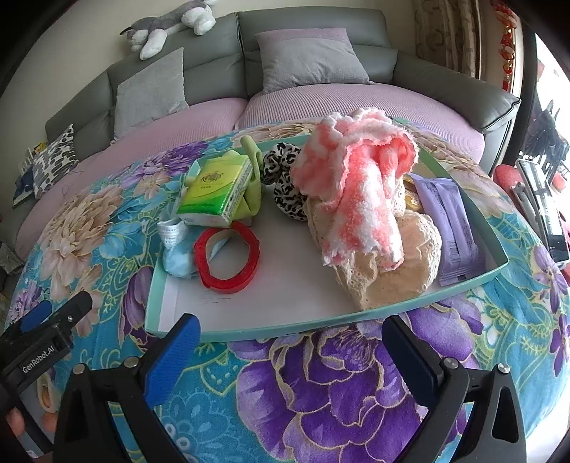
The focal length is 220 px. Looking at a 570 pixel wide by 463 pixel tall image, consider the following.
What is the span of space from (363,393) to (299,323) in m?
0.063

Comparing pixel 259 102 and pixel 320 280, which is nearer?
pixel 320 280

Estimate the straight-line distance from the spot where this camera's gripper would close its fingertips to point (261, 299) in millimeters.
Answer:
40

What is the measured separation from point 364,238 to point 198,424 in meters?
0.156

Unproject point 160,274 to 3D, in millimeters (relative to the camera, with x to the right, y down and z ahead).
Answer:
(-107, 19, 161)

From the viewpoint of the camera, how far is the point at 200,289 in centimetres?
17.5

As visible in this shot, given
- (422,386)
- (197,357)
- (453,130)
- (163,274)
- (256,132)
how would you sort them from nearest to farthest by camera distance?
(422,386) < (197,357) < (163,274) < (256,132) < (453,130)

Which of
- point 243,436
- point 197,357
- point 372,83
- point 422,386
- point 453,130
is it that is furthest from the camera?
point 372,83

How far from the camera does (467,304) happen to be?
130mm

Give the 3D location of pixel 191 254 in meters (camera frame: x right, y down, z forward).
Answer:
(-0.081, 0.003, 0.169)

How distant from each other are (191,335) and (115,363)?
0.432 ft

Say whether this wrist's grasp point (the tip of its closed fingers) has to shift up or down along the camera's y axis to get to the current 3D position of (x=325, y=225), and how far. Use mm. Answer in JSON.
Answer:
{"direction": "up", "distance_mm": 56}

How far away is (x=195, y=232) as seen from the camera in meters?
0.173

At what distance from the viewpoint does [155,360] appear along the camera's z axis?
2.56 inches

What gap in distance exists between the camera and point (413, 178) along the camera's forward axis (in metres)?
0.168

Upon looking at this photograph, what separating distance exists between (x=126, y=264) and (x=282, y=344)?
20.3 centimetres

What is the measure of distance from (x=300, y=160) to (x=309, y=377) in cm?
15.1

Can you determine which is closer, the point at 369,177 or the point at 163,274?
the point at 369,177

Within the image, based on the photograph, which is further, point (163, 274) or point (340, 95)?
point (340, 95)

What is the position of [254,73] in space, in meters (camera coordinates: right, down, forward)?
(-0.151, -0.792, 0.730)

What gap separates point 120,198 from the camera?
11.93 inches

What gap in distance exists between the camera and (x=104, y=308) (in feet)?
0.560

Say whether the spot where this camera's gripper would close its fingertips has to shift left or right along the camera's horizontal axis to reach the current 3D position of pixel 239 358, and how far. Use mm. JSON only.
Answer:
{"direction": "left", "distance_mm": 35}

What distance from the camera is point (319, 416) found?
0.344ft

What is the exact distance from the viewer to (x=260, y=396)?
0.117 meters

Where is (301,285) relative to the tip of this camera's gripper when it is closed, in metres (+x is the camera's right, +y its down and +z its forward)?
(0.008, -0.011, 0.035)

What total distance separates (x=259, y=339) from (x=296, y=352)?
0.028 meters
